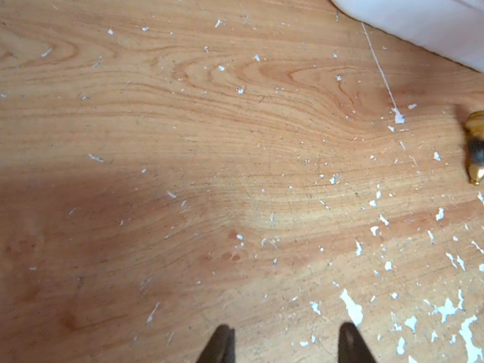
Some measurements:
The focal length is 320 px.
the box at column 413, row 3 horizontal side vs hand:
right
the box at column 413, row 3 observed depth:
23 cm
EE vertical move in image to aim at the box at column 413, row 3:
up
